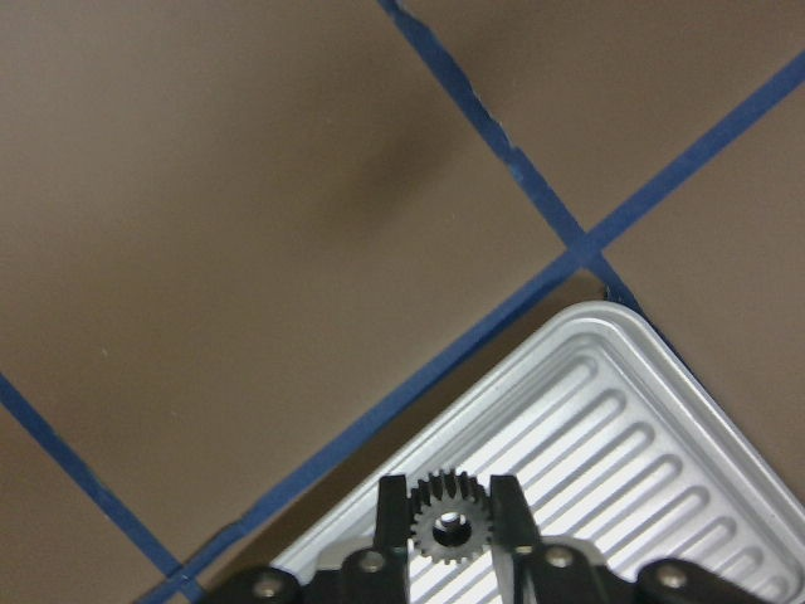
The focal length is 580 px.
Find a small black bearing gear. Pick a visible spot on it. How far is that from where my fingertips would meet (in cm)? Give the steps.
Where the fingertips would meet: pixel (448, 512), depth ≈ 16.0 cm
Small black bearing gear: pixel (450, 525), depth ≈ 16.2 cm
Forward = object depth - fingertip depth = 16.2 - 16.0 = 0.2 cm
Right of the fingertips ≈ 0.1 cm
Down from the fingertips ≈ 0.4 cm
Straight-line distance = √(forward² + right² + down²) = √(0.2² + 0.1² + 0.4²) = 0.5 cm
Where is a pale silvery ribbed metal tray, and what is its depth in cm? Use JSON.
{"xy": [627, 459], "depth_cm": 26.3}
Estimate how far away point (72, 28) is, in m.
0.241
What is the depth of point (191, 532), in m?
0.274
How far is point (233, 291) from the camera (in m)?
0.257
